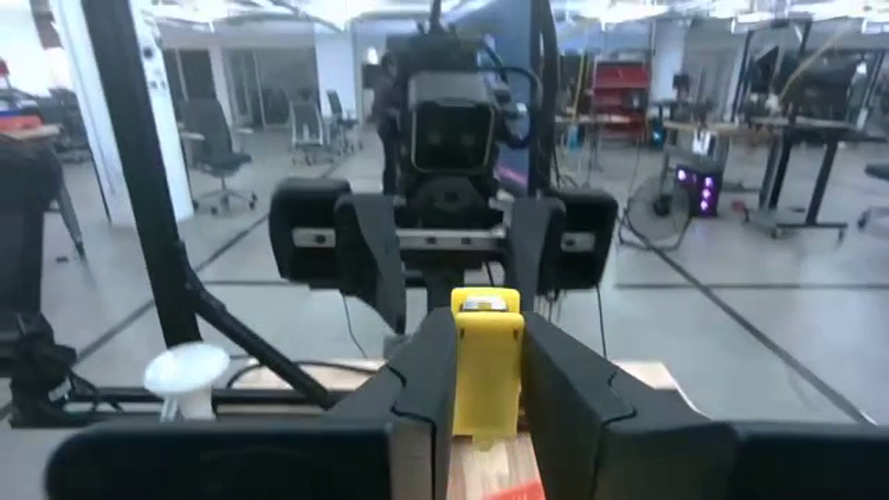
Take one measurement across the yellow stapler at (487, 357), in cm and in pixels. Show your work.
Real size ≈ 3.8 cm
Edge pixels: (486, 287), (489, 444)
Apparent size = √((489 - 486)² + (444 - 287)²) = 157 px
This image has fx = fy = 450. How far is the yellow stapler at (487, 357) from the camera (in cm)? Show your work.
Distance from the camera = focal length × real size / apparent size = 450 × 3.8 / 157 = 10.9 cm
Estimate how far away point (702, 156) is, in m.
4.78
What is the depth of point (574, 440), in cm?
6.9
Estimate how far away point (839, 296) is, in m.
3.01
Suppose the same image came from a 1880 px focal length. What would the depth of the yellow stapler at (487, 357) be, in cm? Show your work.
Distance from the camera = focal length × real size / apparent size = 1880 × 3.8 / 157 = 45.5 cm
